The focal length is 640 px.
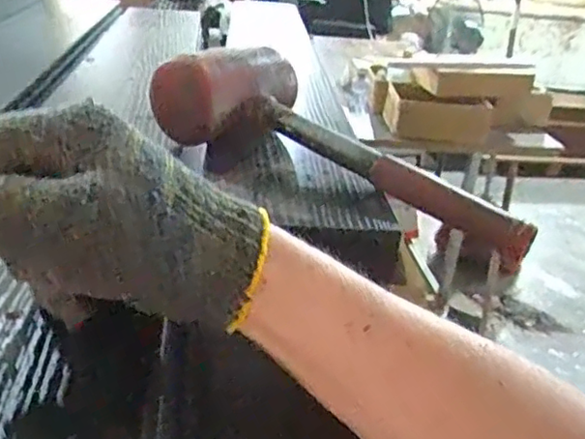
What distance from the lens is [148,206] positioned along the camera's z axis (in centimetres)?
23.0

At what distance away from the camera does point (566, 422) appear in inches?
10.50

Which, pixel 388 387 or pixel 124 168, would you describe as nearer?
pixel 124 168

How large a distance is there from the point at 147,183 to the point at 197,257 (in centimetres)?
3.4

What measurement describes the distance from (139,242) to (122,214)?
0.039ft

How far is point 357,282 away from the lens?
0.875 ft

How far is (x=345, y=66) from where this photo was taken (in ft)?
9.477

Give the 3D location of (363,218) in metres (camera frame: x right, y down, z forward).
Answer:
(0.042, -0.001, 0.382)

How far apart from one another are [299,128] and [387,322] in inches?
8.42

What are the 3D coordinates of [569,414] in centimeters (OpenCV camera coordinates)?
(11.7, 8.2, 26.9)

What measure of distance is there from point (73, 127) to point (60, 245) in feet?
0.156

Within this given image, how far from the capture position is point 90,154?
0.235 meters

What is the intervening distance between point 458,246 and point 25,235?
2.752 meters

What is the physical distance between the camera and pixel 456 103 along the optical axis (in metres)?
2.806

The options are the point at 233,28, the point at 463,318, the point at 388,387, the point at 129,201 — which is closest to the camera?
the point at 129,201

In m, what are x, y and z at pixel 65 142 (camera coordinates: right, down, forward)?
(-0.085, -0.029, 0.237)

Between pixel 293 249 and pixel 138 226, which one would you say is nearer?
pixel 138 226

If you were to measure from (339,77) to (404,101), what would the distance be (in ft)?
1.917

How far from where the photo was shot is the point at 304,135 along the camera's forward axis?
1.458ft

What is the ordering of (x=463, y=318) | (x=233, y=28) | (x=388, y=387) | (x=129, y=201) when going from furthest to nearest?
(x=463, y=318), (x=233, y=28), (x=388, y=387), (x=129, y=201)

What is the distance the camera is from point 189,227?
0.240 m

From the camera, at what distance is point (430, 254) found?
2892 millimetres

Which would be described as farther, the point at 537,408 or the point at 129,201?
the point at 537,408
